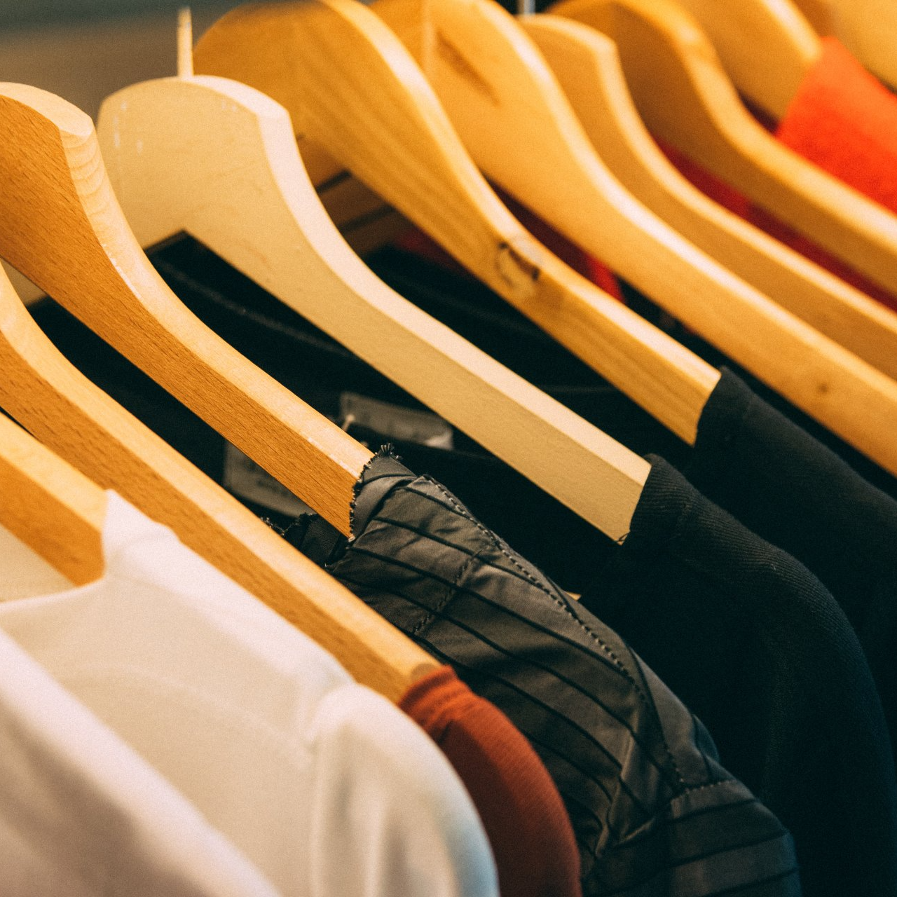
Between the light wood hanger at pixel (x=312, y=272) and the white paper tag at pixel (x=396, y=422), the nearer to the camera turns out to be the light wood hanger.
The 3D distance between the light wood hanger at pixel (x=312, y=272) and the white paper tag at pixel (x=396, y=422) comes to 3.3 inches.
